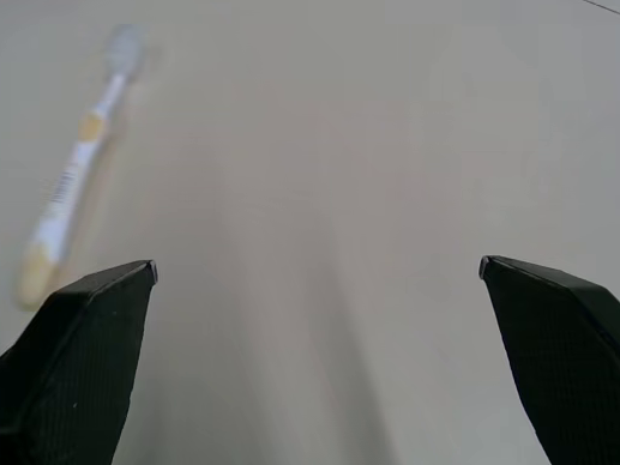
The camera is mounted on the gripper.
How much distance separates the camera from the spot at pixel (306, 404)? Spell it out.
eighteen centimetres
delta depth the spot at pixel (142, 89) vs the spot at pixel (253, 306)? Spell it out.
eight centimetres
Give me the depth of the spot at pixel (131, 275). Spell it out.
nine centimetres
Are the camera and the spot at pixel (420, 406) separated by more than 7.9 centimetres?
yes
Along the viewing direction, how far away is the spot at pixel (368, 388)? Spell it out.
eighteen centimetres
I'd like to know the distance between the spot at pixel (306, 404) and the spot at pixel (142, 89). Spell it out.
twenty-one centimetres
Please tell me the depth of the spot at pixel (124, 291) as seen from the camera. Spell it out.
eight centimetres
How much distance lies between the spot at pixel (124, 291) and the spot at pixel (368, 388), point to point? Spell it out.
twelve centimetres
